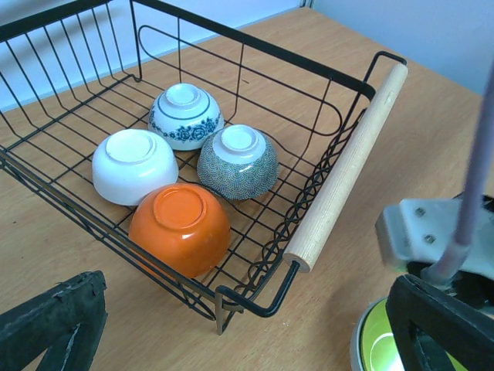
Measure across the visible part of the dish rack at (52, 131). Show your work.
True span ≈ 35.7 cm
Opposite edges: (151, 279), (210, 20)
Span in pixels = √((210 - 151)² + (279 - 20)²) = 266 px
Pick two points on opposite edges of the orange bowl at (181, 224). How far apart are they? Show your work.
True span ≈ 11.0 cm
Opposite edges: (145, 199), (225, 254)
Span in pixels = √((225 - 145)² + (254 - 199)²) = 97 px
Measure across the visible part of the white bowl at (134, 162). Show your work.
True span ≈ 10.5 cm
Opposite edges: (95, 187), (167, 144)
Span in pixels = √((167 - 95)² + (187 - 144)²) = 84 px
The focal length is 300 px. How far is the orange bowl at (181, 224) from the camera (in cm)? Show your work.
Distance = focal length · true span / span in pixels = 300 · 11.0 / 97 = 34.0 cm
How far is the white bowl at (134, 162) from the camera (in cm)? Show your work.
Distance = focal length · true span / span in pixels = 300 · 10.5 / 84 = 37.5 cm
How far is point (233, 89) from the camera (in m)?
0.584
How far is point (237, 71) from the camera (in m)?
0.624
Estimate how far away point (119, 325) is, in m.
0.318
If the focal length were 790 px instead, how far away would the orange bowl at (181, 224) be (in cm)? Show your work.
Distance = focal length · true span / span in pixels = 790 · 11.0 / 97 = 89.6 cm
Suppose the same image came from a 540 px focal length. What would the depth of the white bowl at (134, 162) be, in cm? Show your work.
Distance = focal length · true span / span in pixels = 540 · 10.5 / 84 = 67.5 cm
